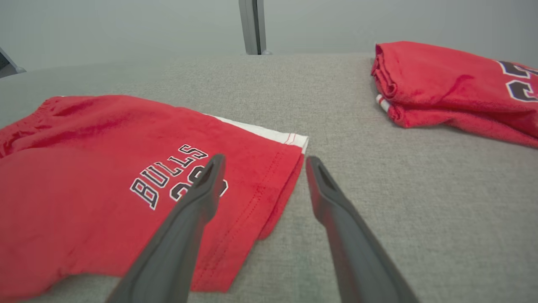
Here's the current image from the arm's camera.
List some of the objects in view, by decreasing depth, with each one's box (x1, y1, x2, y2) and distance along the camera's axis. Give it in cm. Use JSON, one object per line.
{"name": "red jersey", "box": [372, 42, 538, 148], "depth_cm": 19.7}
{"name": "red jersey", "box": [0, 96, 306, 301], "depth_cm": 14.8}

